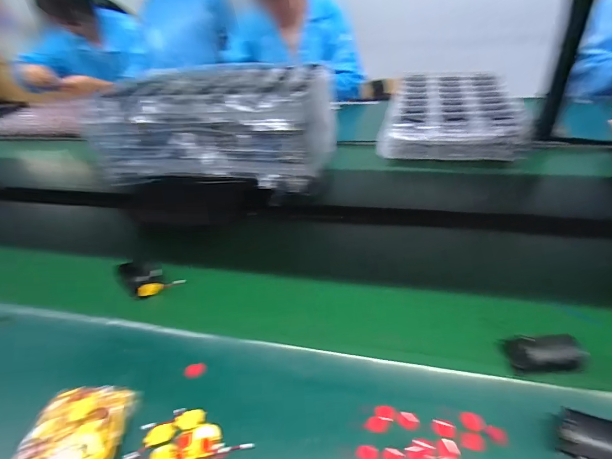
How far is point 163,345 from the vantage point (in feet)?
1.54

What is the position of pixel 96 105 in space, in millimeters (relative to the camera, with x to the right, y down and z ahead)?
(-438, -260, 753)

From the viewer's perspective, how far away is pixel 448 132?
31.55 inches

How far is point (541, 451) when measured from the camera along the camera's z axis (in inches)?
14.02

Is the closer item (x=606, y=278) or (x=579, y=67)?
(x=606, y=278)

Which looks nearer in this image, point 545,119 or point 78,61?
point 545,119

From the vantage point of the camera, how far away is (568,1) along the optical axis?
2.329 feet

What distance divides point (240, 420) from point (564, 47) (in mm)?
931

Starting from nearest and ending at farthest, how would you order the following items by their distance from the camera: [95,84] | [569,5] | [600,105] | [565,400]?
1. [565,400]
2. [569,5]
3. [600,105]
4. [95,84]

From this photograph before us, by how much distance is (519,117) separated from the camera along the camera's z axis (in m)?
0.79

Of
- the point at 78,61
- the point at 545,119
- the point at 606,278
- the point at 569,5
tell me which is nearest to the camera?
the point at 606,278

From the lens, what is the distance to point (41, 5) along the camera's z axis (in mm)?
1084

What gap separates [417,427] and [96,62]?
63.49 inches

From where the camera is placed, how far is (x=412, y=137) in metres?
0.81

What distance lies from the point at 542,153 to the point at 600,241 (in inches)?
8.62

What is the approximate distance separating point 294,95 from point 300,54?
654mm

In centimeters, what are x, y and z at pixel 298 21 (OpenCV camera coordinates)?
(-2.5, -68.8, 119.2)

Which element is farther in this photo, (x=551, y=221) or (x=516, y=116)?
(x=516, y=116)

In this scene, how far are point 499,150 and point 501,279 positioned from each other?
0.920 feet

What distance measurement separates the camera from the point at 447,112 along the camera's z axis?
87.0 cm

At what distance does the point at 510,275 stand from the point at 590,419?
0.39 meters

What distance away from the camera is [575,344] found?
41.1cm

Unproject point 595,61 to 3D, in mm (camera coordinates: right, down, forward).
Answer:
(895, -520, 1114)
